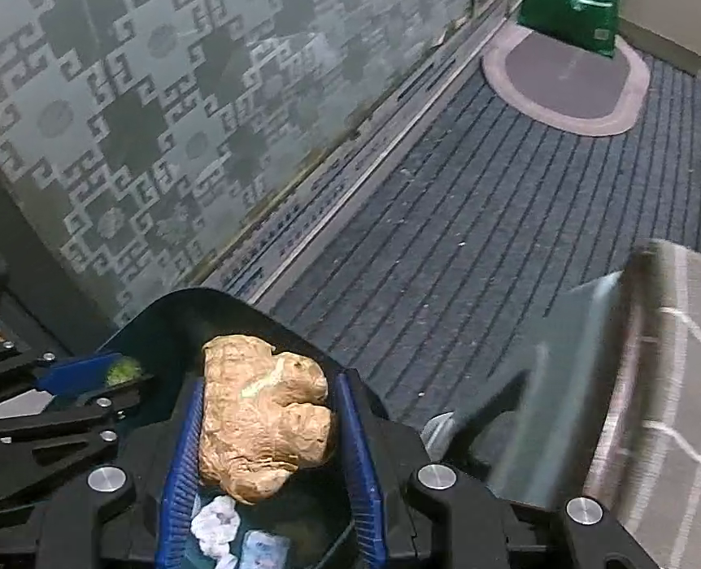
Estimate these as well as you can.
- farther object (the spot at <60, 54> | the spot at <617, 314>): The spot at <60, 54>.
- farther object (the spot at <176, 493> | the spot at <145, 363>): The spot at <145, 363>.
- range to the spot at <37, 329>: 353 mm.
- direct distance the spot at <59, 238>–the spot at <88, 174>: 59 mm.
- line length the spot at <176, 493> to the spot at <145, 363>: 345 mm.
